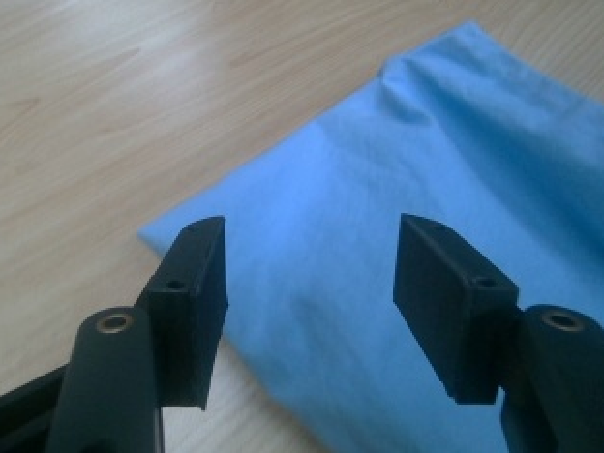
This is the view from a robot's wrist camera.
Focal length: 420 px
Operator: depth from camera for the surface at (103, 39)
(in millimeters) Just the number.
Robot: 272
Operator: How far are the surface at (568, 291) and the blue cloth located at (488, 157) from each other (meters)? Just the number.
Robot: 0.077
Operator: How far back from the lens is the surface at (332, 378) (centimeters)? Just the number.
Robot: 16.8
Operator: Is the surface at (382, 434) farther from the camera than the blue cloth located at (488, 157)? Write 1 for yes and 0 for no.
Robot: 0
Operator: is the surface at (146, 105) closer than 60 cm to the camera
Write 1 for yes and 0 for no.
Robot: 1
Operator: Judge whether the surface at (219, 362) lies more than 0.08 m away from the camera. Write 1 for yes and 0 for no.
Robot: 1
